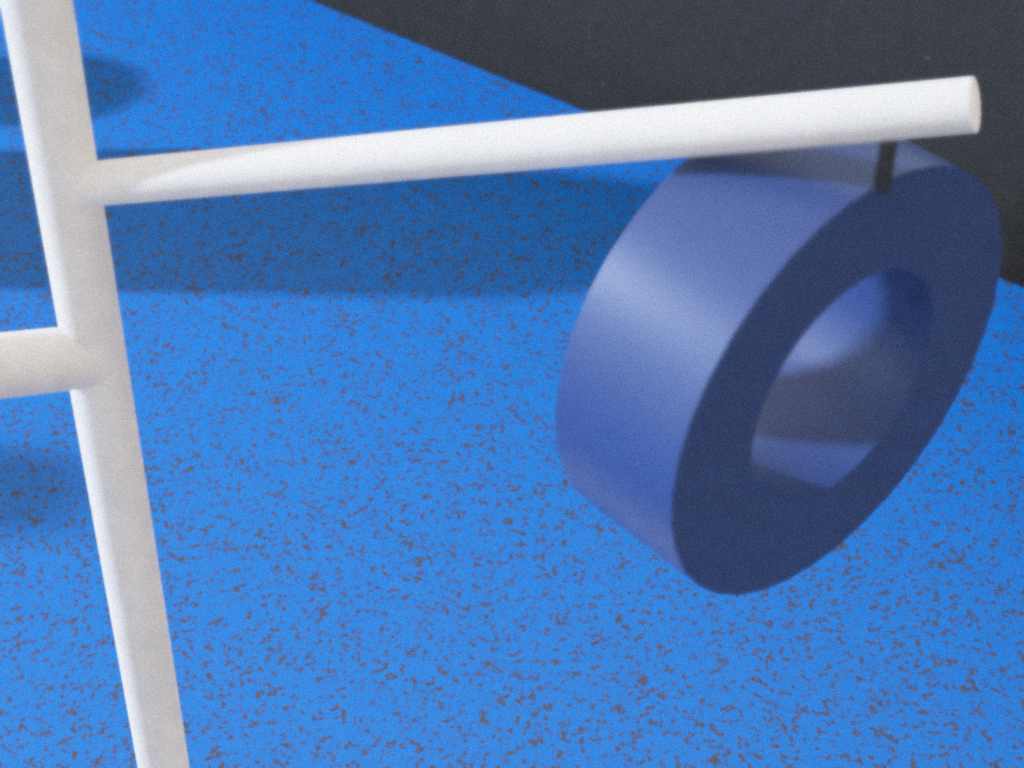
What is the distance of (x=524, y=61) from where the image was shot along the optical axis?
92.0 cm

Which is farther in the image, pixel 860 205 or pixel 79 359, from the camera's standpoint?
pixel 79 359

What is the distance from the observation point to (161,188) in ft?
0.77

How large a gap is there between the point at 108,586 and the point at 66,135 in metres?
0.08

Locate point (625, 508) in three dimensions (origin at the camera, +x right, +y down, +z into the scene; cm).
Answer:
(1.3, 1.4, 21.6)

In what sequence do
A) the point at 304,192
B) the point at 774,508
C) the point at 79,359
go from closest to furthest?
the point at 774,508 → the point at 79,359 → the point at 304,192

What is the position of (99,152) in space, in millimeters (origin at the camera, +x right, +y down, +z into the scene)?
(-177, -99, 804)

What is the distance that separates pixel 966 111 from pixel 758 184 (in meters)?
0.02

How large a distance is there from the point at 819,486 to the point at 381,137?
0.07m

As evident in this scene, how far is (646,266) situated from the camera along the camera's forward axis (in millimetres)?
205

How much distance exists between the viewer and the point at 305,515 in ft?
2.08

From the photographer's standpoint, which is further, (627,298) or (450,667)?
(450,667)

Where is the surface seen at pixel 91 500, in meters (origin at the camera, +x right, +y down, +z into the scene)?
(-0.062, 0.017, 0.276)

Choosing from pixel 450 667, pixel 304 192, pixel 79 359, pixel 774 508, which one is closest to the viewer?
pixel 774 508

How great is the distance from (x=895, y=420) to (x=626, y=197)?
554mm

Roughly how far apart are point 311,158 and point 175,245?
1.771 ft

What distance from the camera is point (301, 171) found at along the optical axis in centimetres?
22.5

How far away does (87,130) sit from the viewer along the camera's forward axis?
0.24 m

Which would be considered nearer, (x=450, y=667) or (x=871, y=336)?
(x=871, y=336)

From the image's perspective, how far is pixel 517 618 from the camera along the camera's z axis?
0.60 m

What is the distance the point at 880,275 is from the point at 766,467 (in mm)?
28

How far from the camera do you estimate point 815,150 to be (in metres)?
0.21

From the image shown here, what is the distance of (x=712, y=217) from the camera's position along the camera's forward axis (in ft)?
0.67
